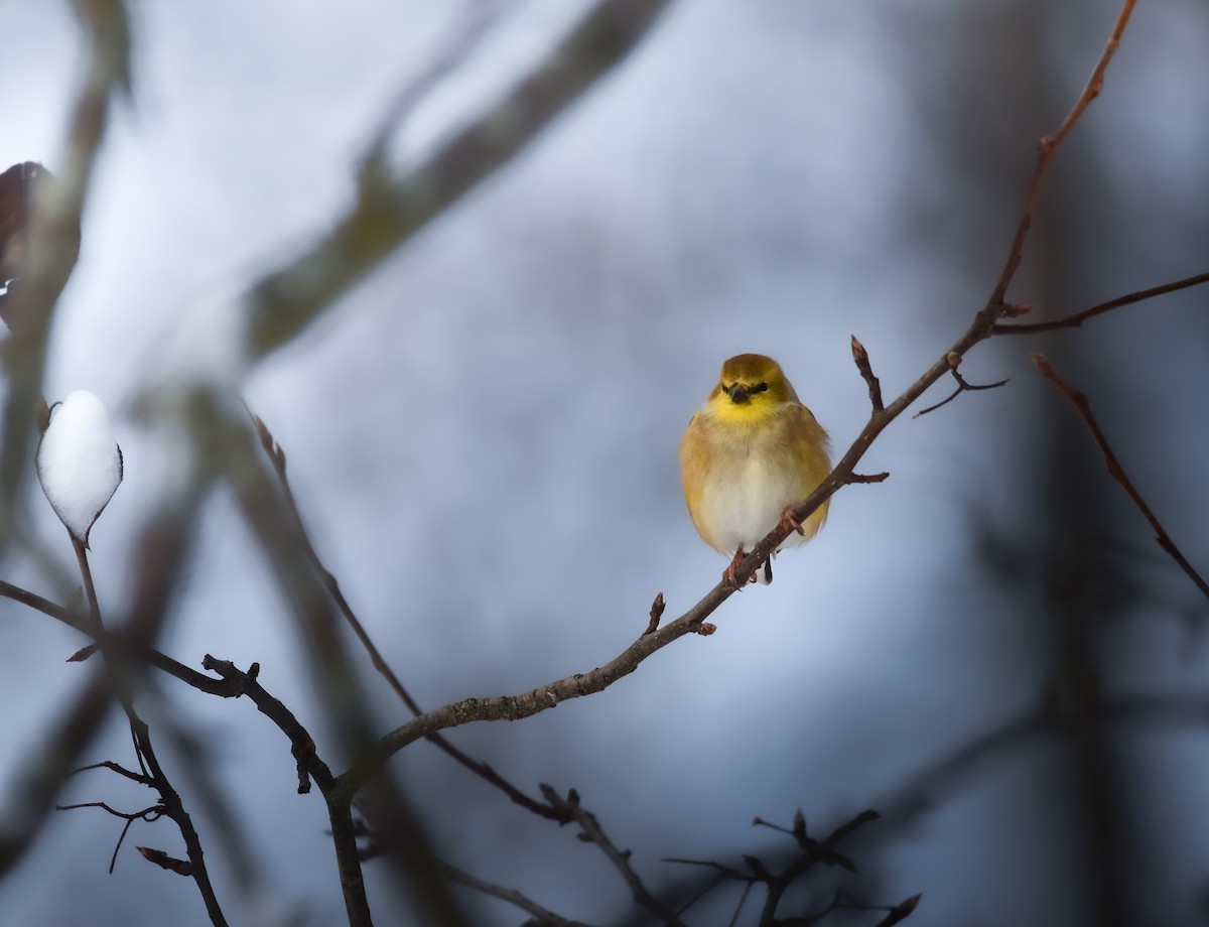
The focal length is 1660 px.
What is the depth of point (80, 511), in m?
0.42
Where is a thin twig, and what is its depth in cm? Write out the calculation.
Position in the image: (368, 642)
Edge pixels: (248, 413), (552, 819)
Size in pixels = sqrt((552 - 248)**2 + (819 - 413)**2) = 507 px
Actual size ~ 16.7 cm
Depth = focal length * actual size / size in pixels = 1660 * 16.7 / 507 = 54.7 cm
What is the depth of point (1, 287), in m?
0.45
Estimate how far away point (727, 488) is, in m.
0.74
